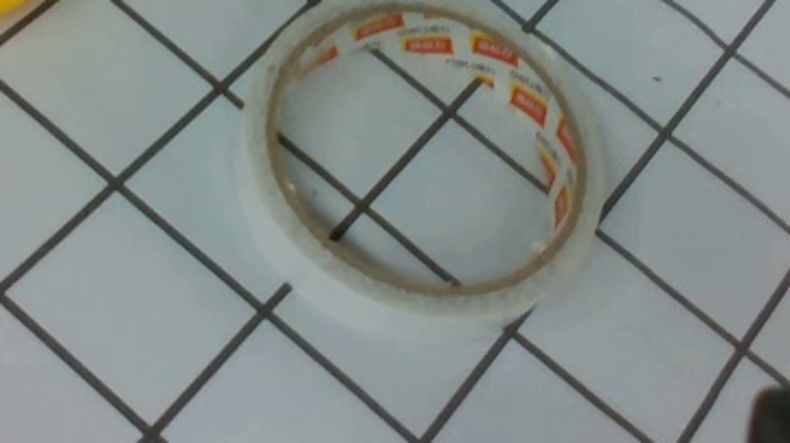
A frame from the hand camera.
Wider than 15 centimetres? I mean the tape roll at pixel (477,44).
no
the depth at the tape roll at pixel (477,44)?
Depth: 14.0 inches.
